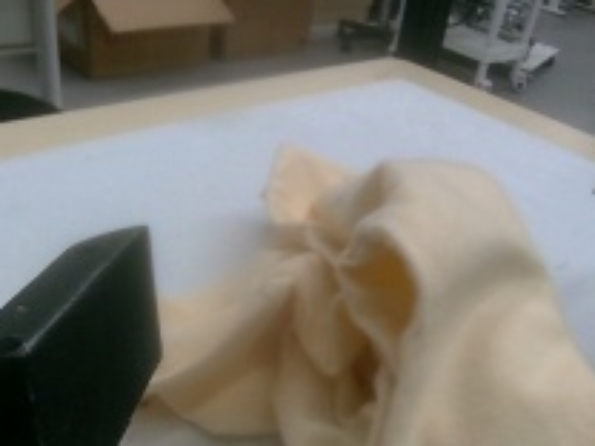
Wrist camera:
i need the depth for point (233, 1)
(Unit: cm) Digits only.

252.0

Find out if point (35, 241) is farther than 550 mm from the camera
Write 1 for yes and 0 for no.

0

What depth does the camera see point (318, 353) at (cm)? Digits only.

20.0

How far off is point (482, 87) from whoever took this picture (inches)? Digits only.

105.2

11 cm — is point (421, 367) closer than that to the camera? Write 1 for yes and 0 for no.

0

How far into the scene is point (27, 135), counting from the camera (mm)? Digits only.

423

